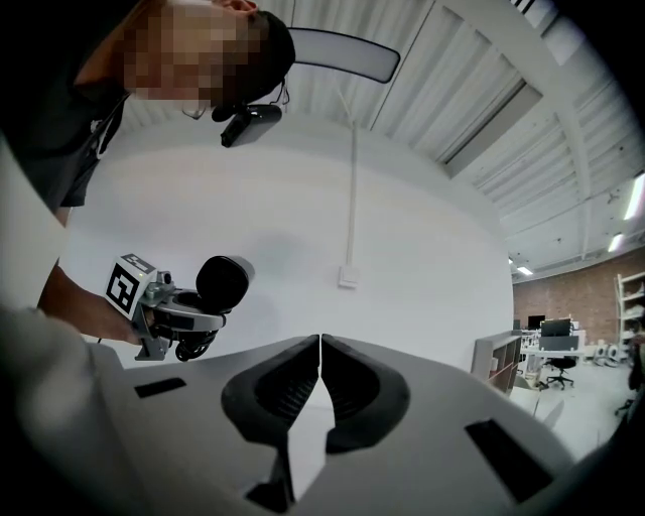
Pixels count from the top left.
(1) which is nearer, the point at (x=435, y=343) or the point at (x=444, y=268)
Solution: the point at (x=435, y=343)
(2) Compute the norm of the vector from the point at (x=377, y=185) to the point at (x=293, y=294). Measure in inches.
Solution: approximately 29.9 inches
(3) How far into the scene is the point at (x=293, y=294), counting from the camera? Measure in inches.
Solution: approximately 23.9 inches
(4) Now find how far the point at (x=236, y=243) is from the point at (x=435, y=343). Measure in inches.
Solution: approximately 44.4 inches
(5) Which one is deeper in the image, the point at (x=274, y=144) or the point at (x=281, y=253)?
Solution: the point at (x=274, y=144)
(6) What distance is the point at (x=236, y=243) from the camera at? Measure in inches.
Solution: approximately 24.0 inches
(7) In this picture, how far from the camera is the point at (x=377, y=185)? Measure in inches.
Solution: approximately 32.3 inches
